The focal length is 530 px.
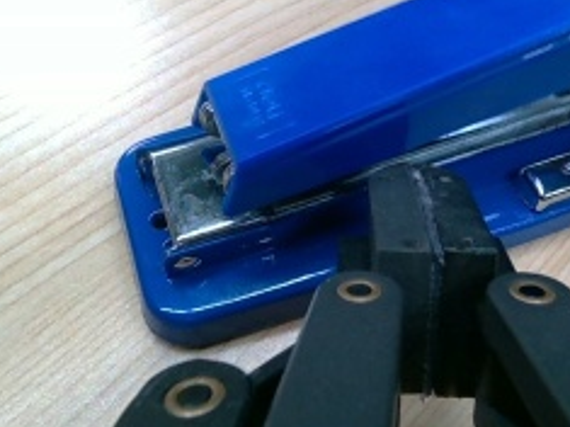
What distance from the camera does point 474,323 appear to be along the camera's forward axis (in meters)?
0.062

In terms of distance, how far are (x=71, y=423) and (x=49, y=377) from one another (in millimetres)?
11

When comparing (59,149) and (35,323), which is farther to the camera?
(59,149)

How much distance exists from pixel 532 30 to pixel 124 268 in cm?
9.7

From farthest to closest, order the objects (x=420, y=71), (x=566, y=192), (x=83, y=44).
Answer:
(x=83, y=44)
(x=566, y=192)
(x=420, y=71)

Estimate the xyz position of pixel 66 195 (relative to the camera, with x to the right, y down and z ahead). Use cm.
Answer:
(-5.1, -0.4, 13.3)

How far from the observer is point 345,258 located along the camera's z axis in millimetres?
77

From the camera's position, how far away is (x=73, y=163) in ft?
0.453

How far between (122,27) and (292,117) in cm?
9.8

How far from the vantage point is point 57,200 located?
0.132 metres

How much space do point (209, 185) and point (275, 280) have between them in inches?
0.92

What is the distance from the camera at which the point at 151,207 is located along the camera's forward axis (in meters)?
0.116

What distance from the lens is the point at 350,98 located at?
0.091 metres

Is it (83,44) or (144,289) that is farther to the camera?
(83,44)

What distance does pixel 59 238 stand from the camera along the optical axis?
0.126 m

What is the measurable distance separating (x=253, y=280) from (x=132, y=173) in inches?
1.49

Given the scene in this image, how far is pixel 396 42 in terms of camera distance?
0.094 metres

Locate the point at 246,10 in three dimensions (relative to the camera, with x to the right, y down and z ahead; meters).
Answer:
(-0.012, -0.065, 0.170)

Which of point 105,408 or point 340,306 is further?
point 105,408

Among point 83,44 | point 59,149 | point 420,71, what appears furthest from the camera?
point 83,44

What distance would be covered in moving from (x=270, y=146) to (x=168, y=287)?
36 mm

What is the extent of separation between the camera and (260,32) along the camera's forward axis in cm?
16.4

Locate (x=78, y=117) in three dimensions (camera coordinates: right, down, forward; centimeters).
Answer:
(-5.3, -2.5, 14.6)
